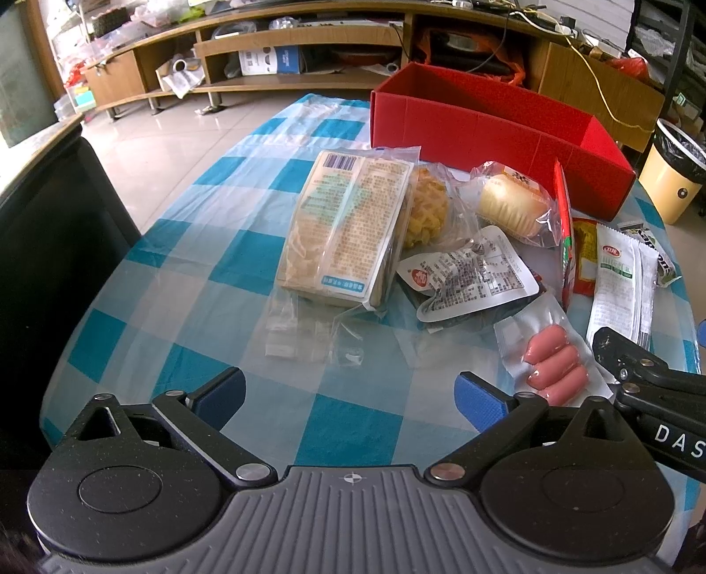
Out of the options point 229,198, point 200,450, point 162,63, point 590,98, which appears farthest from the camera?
point 162,63

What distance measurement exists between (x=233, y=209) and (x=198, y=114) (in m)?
1.12

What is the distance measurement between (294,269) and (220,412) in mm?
111

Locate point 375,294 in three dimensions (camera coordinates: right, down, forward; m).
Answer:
(0.015, -0.002, 0.197)

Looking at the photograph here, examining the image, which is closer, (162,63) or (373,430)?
(373,430)

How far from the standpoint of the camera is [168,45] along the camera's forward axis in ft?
3.17

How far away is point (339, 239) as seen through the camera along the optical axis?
202 mm

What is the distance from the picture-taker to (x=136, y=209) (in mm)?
756

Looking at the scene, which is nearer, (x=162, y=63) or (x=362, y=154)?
(x=362, y=154)

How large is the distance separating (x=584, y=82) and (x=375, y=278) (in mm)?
979

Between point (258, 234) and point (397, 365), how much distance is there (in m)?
0.16

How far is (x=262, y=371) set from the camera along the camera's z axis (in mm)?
205

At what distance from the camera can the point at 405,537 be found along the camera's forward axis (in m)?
0.04

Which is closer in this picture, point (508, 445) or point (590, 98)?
point (508, 445)

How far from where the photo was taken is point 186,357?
0.689 ft

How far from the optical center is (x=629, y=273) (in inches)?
7.95

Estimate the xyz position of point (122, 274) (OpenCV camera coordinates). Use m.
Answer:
(-0.215, -0.022, 0.254)

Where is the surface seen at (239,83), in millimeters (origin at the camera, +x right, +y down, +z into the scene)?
(-388, -743, 919)

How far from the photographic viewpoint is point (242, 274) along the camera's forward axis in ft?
0.81

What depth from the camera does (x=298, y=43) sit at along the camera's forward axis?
752 mm

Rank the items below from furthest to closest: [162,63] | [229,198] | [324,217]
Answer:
[162,63], [229,198], [324,217]

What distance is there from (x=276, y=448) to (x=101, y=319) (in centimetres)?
19.6

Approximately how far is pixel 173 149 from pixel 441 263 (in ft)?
3.58
